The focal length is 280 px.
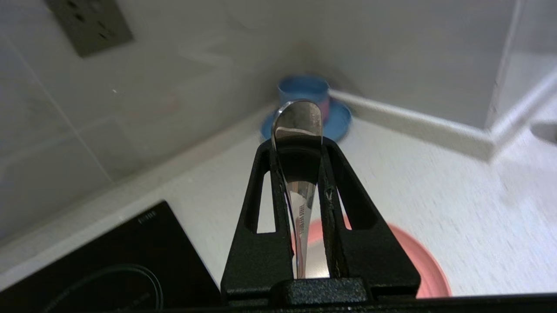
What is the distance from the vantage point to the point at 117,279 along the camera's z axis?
1.295 feet

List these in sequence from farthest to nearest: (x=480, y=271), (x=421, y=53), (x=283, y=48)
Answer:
(x=283, y=48) > (x=421, y=53) > (x=480, y=271)

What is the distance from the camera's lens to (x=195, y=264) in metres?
0.39

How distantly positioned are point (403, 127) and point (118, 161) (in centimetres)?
55.7

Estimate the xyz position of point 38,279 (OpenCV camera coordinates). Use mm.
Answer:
(-360, 181, 422)

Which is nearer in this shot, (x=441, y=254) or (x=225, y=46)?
(x=441, y=254)

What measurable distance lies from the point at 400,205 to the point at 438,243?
7.6 cm

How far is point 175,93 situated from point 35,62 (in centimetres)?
21.4

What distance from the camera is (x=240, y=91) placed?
2.152 ft

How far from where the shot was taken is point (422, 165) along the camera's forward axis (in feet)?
1.55

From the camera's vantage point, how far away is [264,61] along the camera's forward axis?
2.162ft

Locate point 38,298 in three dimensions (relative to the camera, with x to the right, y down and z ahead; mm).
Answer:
(-338, 195, 396)

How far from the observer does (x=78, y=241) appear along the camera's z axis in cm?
47.5

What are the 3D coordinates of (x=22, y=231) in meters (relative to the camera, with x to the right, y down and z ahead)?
(-0.450, 0.126, 0.495)

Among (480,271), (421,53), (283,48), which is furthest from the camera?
(283,48)

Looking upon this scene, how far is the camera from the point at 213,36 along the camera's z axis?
56.3cm

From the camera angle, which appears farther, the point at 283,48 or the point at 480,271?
the point at 283,48

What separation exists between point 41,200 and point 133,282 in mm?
262

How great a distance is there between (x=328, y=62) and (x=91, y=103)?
47.9 centimetres

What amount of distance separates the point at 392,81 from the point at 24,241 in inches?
28.14

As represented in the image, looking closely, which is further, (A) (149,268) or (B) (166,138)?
(B) (166,138)

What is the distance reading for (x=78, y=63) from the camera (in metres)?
0.45

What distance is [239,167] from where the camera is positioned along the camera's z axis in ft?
1.89
